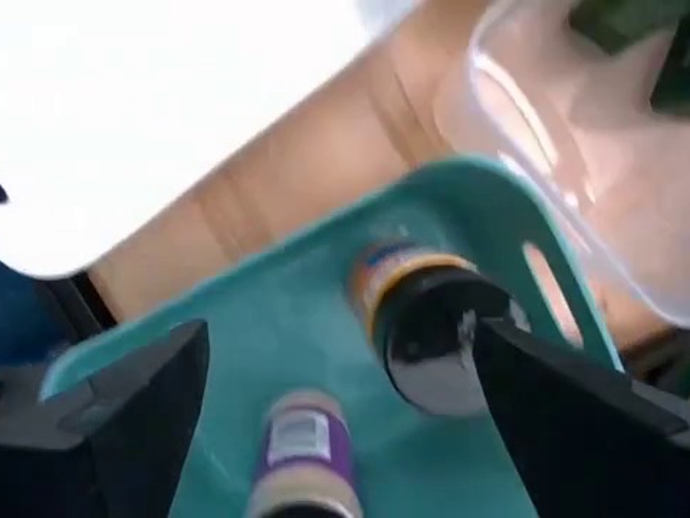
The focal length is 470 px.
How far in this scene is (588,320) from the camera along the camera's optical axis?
18.4 centimetres

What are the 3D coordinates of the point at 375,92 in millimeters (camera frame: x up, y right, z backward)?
(84, 15, -236)

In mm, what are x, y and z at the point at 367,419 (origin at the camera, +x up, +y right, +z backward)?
(-87, 12, -255)

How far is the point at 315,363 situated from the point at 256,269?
62 millimetres

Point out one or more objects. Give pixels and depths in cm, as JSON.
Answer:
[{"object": "purple-labelled bottle", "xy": [308, 449], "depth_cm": 19.4}, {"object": "teal tray", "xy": [278, 331], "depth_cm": 24.9}, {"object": "dark-capped bottle", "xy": [431, 330], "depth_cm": 14.4}]

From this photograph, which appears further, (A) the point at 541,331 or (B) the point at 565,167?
(B) the point at 565,167

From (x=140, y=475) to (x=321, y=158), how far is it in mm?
197

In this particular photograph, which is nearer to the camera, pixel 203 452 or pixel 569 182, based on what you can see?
pixel 203 452

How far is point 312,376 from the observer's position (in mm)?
254

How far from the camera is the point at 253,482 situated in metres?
0.187

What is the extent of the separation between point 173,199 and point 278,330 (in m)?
0.099

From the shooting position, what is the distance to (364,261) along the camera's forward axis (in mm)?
219

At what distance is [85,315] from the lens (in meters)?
0.236

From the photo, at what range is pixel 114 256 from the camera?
239mm

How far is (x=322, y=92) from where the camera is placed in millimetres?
234

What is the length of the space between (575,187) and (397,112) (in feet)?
0.333

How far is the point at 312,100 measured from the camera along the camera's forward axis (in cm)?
23.4

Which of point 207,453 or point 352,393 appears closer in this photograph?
point 207,453
